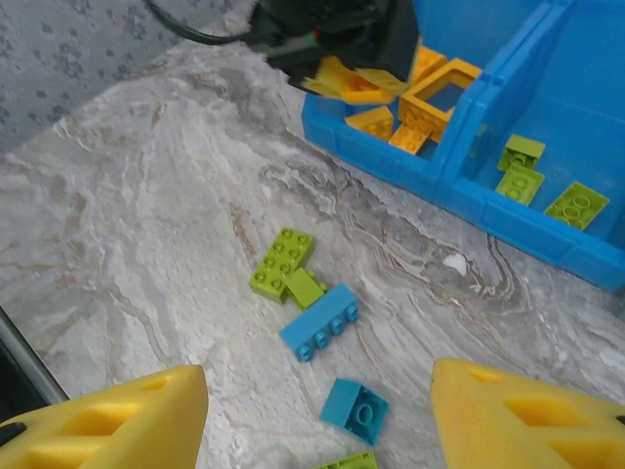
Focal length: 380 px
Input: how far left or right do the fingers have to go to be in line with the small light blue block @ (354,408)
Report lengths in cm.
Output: 2.8 cm right
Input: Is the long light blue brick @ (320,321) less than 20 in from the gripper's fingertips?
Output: yes
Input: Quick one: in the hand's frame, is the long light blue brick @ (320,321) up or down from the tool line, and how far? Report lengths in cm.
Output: 11.0 cm down
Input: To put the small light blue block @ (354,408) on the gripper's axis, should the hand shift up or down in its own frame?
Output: down
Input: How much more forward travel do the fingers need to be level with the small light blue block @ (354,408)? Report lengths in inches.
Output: 4.5 in
